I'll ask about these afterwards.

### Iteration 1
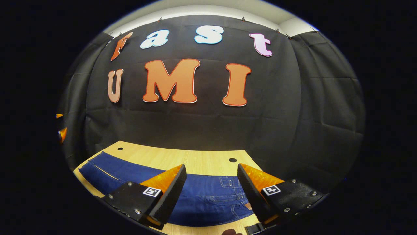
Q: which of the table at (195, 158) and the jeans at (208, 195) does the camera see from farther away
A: table

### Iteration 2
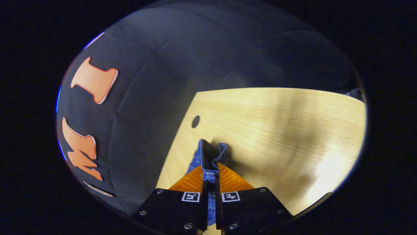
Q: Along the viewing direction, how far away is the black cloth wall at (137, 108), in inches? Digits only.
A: 14.5
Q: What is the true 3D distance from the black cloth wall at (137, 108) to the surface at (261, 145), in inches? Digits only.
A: 18.2
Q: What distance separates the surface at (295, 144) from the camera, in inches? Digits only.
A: 4.3
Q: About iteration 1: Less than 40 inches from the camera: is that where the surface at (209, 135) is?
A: Yes
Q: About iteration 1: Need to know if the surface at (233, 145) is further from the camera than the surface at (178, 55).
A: Yes
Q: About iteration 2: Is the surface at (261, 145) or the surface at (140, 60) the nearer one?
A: surface at (261, 145)
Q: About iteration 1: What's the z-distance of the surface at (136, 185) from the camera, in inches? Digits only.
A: 2.4
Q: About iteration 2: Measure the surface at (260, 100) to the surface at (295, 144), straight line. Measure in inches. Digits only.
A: 4.8
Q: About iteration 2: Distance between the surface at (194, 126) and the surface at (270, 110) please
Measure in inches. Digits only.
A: 10.5
